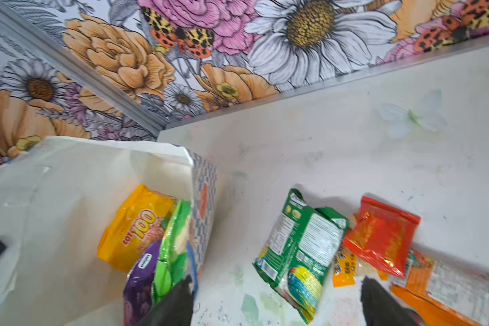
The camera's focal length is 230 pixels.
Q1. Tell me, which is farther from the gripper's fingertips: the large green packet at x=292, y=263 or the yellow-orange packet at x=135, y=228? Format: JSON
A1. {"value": "yellow-orange packet"}

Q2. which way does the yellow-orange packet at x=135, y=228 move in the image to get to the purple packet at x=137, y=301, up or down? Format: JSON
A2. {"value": "down"}

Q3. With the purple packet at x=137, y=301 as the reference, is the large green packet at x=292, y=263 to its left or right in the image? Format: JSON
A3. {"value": "right"}

